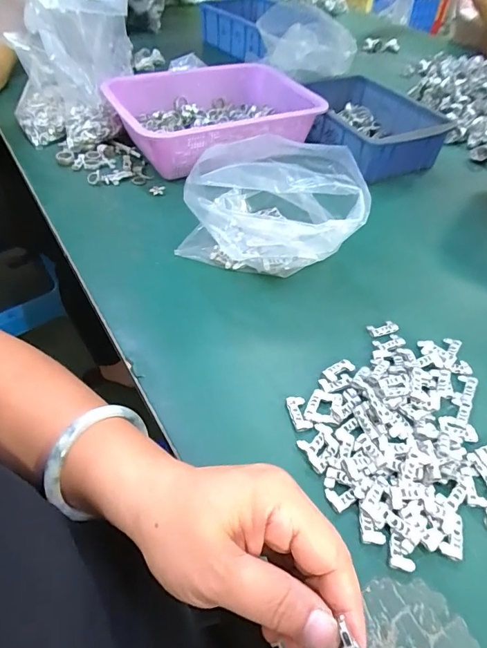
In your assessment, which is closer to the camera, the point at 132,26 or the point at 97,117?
the point at 97,117

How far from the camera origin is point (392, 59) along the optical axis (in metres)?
1.100

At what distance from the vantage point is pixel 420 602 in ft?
0.845

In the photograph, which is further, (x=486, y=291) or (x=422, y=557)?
(x=486, y=291)

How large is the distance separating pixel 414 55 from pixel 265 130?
79.0cm

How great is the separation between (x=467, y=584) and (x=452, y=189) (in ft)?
1.784

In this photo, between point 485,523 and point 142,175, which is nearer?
point 485,523

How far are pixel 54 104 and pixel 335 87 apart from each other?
0.494m

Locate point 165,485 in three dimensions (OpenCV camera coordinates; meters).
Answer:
(-0.037, 0.078, 0.194)

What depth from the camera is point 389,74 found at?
112.2cm

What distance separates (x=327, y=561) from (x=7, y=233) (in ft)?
2.867

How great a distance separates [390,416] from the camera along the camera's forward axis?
334mm

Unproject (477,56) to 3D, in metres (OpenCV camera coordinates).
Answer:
(0.524, -0.598, 0.902)

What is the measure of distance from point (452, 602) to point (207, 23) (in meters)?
1.221

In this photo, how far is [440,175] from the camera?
25.49 inches

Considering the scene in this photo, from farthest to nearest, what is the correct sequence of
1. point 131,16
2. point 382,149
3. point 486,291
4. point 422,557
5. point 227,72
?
point 131,16 > point 227,72 > point 382,149 > point 486,291 > point 422,557

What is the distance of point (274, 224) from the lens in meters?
0.395

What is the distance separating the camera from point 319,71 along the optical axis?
0.738 meters

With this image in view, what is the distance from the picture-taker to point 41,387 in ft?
0.855

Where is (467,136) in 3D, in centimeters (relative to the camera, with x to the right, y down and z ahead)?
(39.8, -33.4, 71.7)

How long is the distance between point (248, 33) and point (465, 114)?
50.8 cm

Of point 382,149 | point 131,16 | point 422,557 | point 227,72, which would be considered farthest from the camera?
point 131,16

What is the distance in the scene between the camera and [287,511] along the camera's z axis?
0.177 m
